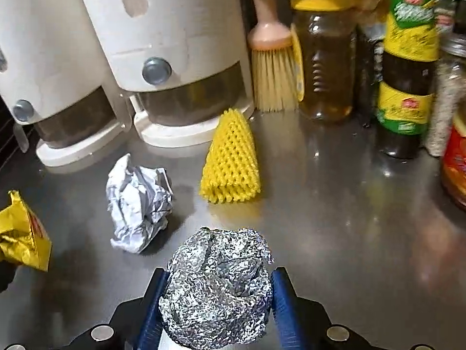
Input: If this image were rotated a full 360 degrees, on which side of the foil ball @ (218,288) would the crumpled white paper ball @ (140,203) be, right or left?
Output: left
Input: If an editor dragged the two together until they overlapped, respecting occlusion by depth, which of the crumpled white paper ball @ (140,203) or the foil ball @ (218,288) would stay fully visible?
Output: the foil ball
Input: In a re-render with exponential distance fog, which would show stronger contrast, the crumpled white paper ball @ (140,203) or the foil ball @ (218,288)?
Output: the foil ball
